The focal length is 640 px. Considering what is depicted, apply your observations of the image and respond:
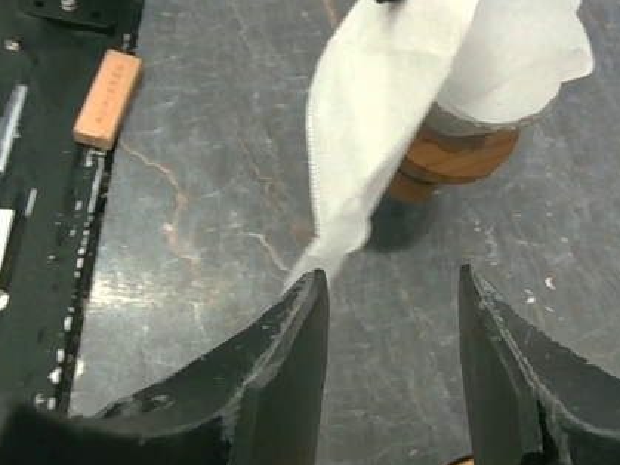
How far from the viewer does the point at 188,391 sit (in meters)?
0.08

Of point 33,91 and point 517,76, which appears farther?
point 33,91

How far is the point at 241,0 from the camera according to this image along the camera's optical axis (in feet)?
1.84

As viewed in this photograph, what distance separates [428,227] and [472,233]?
3.9 centimetres

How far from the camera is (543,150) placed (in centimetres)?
56.7

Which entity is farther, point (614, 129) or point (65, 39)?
point (614, 129)

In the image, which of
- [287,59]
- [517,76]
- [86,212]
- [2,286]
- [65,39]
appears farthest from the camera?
[287,59]

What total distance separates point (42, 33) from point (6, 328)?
0.22 m

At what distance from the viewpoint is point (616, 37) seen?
64.5 centimetres

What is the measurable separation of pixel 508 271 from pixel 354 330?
5.58 inches

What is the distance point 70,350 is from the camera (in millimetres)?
432

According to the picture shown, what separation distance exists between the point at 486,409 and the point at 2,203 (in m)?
0.43

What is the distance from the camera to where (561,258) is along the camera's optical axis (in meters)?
0.53

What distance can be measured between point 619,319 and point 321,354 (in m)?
0.47

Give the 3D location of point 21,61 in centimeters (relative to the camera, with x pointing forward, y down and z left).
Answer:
(49.5, -12.6, 20.8)

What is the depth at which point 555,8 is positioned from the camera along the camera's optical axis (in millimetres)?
341

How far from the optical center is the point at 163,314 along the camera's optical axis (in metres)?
0.45

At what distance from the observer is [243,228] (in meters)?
0.48

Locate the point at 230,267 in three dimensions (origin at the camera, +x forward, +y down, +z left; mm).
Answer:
(471, 24, 55)

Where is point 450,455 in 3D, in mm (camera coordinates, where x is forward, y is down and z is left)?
(450, 158, -101)

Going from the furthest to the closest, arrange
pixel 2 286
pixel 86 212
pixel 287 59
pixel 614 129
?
1. pixel 614 129
2. pixel 287 59
3. pixel 86 212
4. pixel 2 286

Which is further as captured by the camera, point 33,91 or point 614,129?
point 614,129

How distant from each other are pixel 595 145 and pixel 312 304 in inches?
21.45
